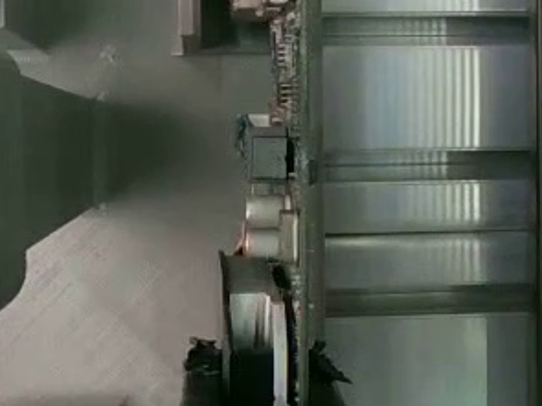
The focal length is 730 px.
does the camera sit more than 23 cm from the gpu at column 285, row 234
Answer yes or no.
No.
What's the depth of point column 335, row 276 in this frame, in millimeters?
217 mm from the camera.
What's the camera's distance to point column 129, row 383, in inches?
8.2 in from the camera.
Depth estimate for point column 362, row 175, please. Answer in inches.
8.5 in from the camera.
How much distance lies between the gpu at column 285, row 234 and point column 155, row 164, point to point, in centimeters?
About 7.5 cm, straight-line.
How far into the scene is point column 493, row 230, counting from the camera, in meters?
About 0.220 m.
